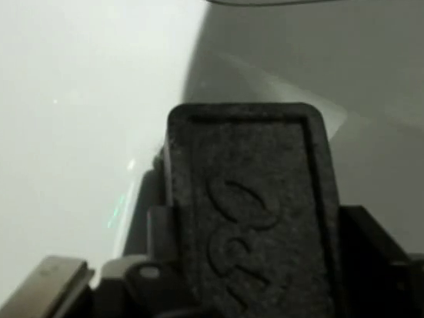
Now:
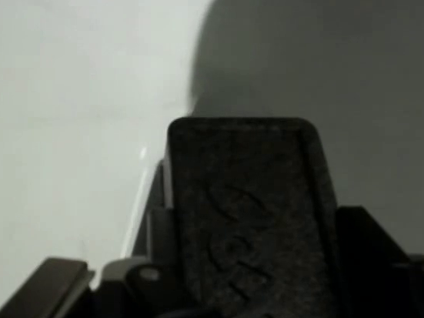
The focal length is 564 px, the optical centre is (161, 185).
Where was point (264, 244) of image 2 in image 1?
moved
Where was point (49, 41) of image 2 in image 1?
out of view
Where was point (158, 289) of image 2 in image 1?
on the gripper
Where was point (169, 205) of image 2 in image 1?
on the gripper
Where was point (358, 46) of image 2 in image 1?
out of view
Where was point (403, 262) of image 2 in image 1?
on the gripper
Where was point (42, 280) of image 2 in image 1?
on the gripper
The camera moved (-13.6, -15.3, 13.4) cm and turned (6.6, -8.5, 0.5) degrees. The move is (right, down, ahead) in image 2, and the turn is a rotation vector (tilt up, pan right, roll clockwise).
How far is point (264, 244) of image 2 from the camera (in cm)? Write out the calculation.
Match in image 1: it moved, so can't triangulate
Depth by eye ≈ 15.1 cm
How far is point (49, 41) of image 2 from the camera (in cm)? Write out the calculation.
Match in image 1: out of view, so can't triangulate
Depth by eye ≈ 27.9 cm
